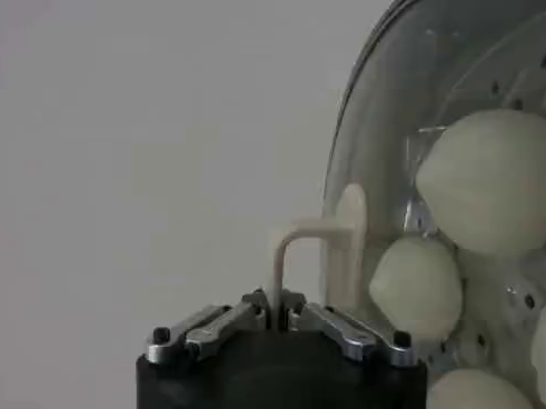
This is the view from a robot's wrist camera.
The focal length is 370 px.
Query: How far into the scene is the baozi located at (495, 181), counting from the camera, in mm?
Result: Approximately 175 mm.
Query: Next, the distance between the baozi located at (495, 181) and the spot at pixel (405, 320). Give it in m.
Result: Around 0.126 m, point to point.
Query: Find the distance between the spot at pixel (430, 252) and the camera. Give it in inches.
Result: Around 10.3 in.
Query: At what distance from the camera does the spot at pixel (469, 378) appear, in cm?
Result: About 21.2 cm.
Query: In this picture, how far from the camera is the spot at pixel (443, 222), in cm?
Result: Looks like 20.8 cm.
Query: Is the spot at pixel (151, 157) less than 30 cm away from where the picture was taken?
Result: nope
